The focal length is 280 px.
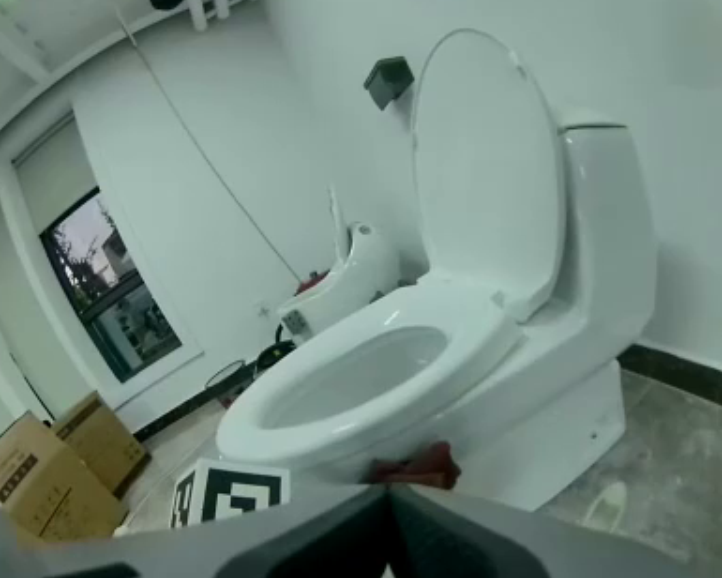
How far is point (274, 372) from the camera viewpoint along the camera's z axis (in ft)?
1.640

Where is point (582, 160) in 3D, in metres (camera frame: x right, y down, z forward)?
(0.253, -0.163, 0.271)

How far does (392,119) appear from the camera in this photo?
1166 mm

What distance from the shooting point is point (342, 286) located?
1260mm

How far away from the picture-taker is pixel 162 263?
1793mm

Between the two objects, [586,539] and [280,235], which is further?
[280,235]

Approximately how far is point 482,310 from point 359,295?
94.7 centimetres

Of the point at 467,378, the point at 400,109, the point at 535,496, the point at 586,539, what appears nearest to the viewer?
the point at 586,539

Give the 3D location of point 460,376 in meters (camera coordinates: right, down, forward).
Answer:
(0.100, 0.086, 0.262)

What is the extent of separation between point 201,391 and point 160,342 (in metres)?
0.511

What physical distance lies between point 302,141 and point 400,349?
190.6 cm

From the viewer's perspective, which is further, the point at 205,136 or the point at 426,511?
the point at 205,136

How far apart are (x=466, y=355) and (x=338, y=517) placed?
0.233 metres

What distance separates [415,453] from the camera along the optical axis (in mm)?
257

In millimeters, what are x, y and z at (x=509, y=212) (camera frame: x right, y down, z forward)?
(208, -115, 375)

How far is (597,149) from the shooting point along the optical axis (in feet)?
0.883

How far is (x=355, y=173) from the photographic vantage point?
70.87 inches

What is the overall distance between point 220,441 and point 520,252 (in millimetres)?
493

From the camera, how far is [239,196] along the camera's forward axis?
190.2 cm

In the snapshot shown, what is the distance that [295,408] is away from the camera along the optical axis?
45.2 cm

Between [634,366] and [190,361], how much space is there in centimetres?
241.8

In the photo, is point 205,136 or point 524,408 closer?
point 524,408

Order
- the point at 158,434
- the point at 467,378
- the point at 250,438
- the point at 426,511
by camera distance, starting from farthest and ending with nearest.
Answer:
1. the point at 158,434
2. the point at 250,438
3. the point at 467,378
4. the point at 426,511
